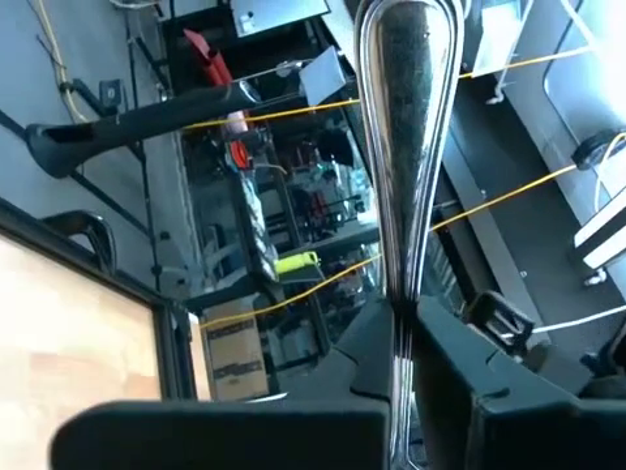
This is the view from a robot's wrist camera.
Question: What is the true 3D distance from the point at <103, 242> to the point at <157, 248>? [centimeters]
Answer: Approx. 285.7 cm

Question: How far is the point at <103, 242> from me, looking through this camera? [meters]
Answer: Approx. 0.514 m

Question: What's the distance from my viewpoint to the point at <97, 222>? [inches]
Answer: Approx. 20.1 in

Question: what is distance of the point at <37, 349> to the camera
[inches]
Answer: Approx. 15.8 in

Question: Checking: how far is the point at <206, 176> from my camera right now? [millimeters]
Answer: Approx. 4071 mm

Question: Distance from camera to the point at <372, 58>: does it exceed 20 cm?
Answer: Nope

